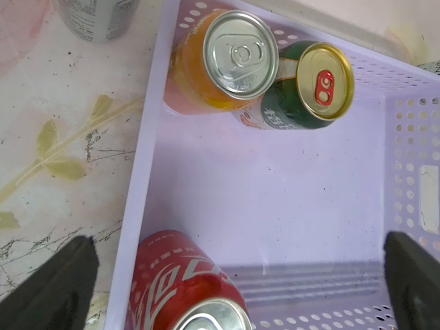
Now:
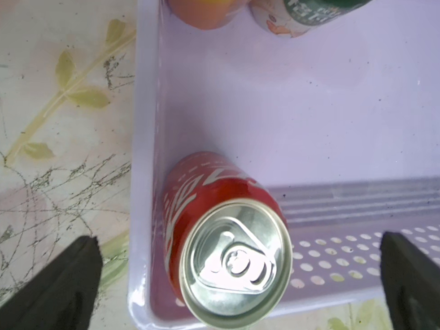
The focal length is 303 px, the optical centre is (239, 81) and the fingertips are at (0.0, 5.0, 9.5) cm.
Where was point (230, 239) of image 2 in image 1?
out of view
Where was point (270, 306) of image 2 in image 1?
out of view
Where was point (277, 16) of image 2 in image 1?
[251, 115]
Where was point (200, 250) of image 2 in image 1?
out of view
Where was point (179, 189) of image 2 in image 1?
[156, 278]
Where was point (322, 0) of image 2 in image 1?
[294, 120]
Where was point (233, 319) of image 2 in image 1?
out of view
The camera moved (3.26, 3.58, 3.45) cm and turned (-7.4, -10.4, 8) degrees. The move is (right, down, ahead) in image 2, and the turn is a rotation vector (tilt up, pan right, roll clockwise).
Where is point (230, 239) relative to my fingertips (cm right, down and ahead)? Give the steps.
In image 1: out of view, so can't triangulate
Depth by eye ~ 14.1 cm
Right of the camera ~ -0.4 cm
Down from the camera ~ 6.9 cm
From the fingertips = (right, down, depth) - fingertips = (-0.4, 6.9, 14.1) - (0.0, 5.0, 9.5) = (-0.4, 1.9, 4.6) cm
Between the fingers? no
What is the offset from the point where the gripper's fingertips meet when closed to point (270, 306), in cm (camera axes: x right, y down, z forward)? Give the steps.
In image 1: out of view, so can't triangulate
Depth by eye ~ 14.3 cm
Right of the camera ~ 1.5 cm
Down from the camera ~ 10.0 cm
From the fingertips = (right, down, depth) - fingertips = (1.5, 10.0, 14.3) - (0.0, 5.0, 9.5) = (1.5, 5.0, 4.8) cm
Between the fingers? no
